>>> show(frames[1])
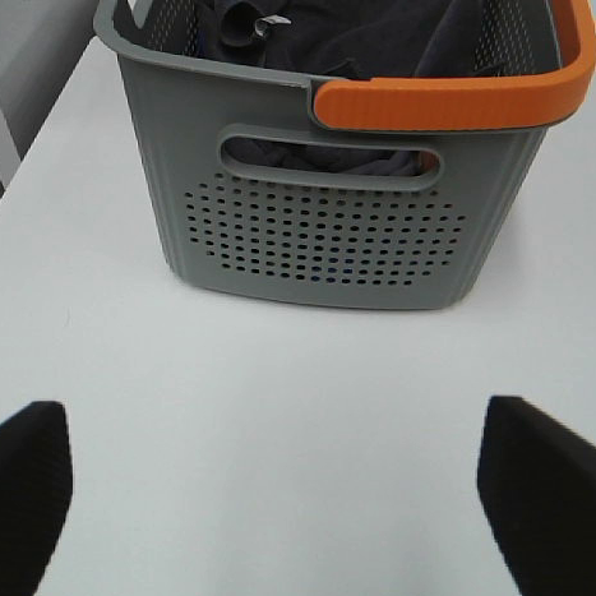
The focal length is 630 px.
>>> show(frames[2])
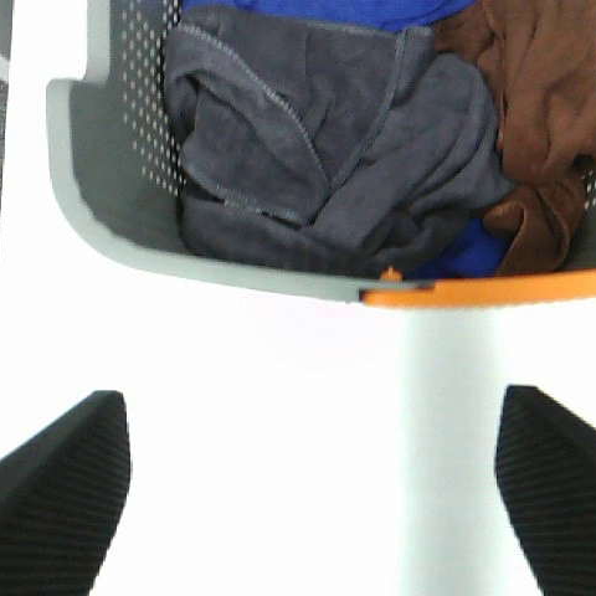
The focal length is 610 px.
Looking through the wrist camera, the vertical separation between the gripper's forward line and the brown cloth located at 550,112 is 3.5 cm up.
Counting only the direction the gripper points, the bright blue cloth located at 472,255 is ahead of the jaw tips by 21.7 cm.
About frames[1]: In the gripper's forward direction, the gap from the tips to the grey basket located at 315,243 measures 27.3 cm.
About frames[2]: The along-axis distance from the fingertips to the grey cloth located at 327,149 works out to 26.5 cm.
